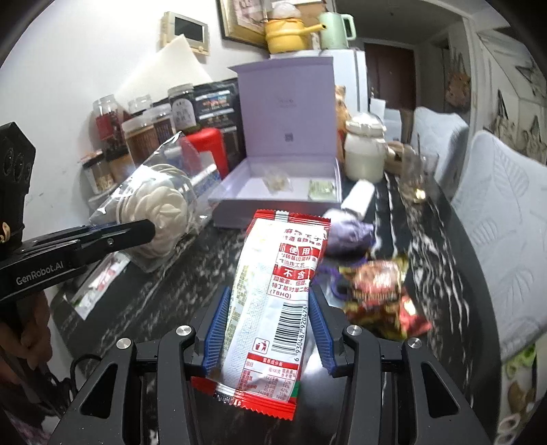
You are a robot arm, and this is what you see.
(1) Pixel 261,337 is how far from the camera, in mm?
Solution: 98mm
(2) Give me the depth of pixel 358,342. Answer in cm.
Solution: 6.6cm
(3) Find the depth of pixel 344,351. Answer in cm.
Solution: 6.6cm
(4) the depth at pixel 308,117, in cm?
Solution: 41.9cm
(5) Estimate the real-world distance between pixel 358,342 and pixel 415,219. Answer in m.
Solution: 0.365m
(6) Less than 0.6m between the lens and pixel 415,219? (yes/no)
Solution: Yes
